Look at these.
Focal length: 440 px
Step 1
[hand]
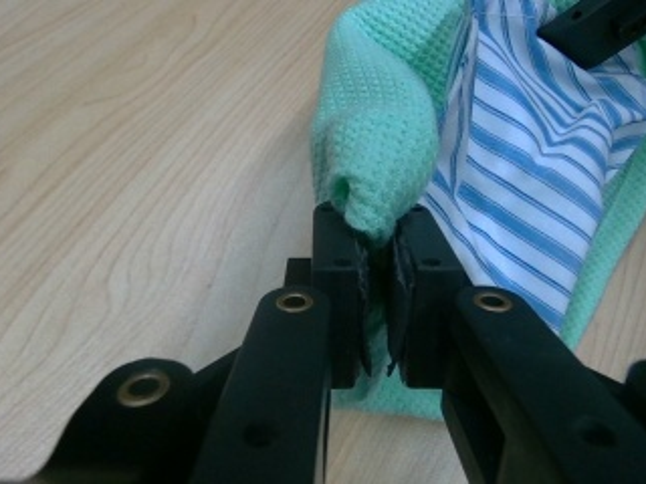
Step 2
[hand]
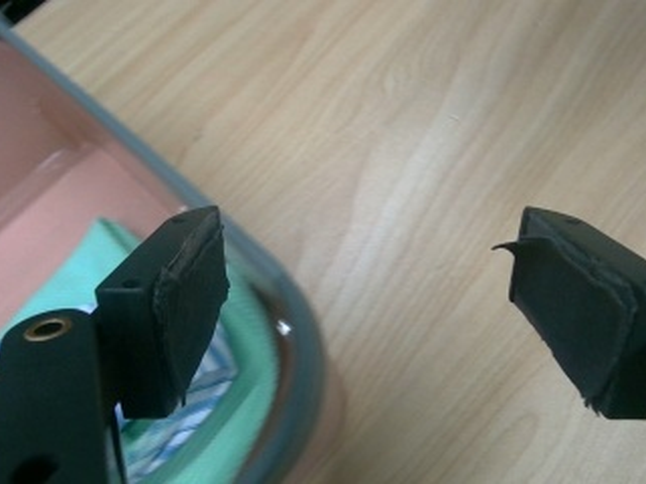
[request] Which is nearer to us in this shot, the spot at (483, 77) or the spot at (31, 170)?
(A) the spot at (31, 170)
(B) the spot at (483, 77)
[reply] B
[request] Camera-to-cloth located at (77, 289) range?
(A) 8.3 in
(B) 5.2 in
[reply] A
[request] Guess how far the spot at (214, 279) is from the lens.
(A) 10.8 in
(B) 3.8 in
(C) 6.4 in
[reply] B
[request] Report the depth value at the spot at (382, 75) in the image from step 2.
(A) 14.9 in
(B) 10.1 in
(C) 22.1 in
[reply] B
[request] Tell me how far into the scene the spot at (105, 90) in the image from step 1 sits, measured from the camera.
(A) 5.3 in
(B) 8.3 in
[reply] B
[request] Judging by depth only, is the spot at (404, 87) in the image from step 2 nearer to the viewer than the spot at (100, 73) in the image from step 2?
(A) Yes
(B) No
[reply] A
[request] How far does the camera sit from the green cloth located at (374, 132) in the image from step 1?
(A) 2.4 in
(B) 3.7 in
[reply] B
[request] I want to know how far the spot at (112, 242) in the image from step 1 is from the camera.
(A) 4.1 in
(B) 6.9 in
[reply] B
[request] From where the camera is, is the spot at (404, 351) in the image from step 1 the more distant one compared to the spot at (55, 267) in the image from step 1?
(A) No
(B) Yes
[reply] A
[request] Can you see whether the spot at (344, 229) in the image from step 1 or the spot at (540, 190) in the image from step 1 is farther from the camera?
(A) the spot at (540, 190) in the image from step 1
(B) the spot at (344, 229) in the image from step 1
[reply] A
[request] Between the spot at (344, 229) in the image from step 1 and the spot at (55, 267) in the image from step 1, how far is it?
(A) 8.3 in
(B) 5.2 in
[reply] B
